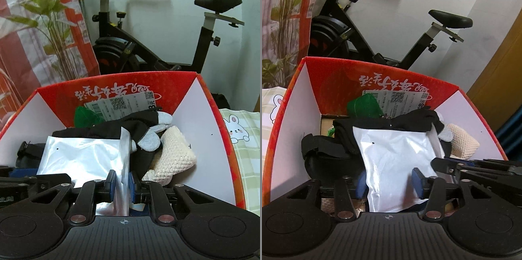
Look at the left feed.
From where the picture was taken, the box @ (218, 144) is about 12cm away.
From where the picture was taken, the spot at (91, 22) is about 76cm away.
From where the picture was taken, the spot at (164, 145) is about 17cm away.
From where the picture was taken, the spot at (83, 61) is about 75cm away.
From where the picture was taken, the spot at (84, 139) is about 18cm away.
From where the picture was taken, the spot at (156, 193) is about 8cm away.
